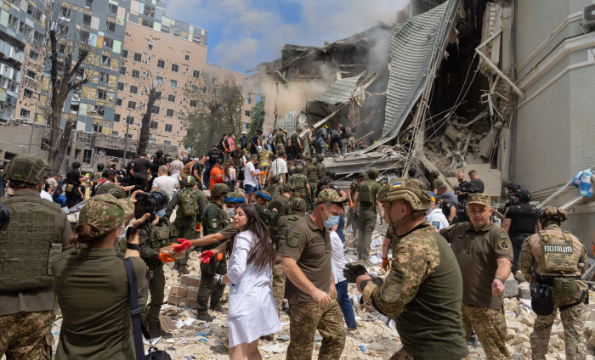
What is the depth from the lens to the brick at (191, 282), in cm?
635.2
